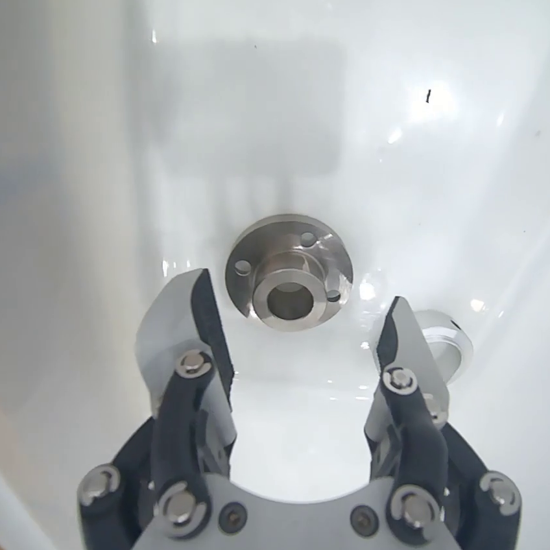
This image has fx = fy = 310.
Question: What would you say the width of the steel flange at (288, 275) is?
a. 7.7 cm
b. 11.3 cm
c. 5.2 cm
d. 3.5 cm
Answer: c. 5.2 cm

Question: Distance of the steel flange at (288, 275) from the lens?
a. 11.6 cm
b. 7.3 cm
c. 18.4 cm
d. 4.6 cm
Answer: a. 11.6 cm

